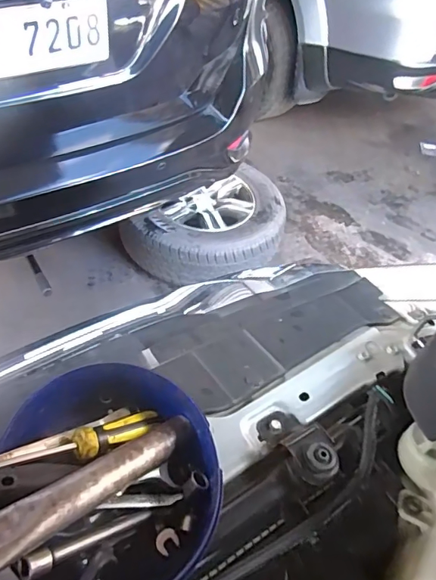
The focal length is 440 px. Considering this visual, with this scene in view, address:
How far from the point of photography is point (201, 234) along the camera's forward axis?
5.905 ft

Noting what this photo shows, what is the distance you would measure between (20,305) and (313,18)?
1952mm

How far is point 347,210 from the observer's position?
246.9 cm

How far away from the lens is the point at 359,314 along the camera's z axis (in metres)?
0.67

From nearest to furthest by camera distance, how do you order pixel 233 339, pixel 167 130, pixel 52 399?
pixel 52 399, pixel 233 339, pixel 167 130

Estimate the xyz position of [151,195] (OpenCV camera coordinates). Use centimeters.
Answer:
(-20.3, -28.1, 125.7)

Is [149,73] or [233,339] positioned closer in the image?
[233,339]

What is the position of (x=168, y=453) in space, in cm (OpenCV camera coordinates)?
(-5.3, 15.1, 43.9)

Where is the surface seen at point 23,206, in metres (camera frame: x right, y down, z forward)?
(-0.542, -0.232, 1.130)

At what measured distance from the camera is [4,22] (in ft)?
2.46

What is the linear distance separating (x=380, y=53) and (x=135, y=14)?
63.55 inches

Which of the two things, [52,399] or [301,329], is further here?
[301,329]

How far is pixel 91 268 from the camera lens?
74.26 inches

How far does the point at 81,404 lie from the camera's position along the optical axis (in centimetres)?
47.1

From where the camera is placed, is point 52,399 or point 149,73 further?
point 149,73

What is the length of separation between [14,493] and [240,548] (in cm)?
24.3

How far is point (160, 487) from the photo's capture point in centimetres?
43.9

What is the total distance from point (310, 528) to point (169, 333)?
27.8 centimetres

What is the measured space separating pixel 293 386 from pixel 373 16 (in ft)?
6.85

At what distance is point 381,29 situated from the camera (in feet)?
6.80

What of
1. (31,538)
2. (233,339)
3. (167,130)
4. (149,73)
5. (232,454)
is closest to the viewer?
(31,538)

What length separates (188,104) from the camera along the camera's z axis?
1.35m

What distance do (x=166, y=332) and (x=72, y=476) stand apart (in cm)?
29.5
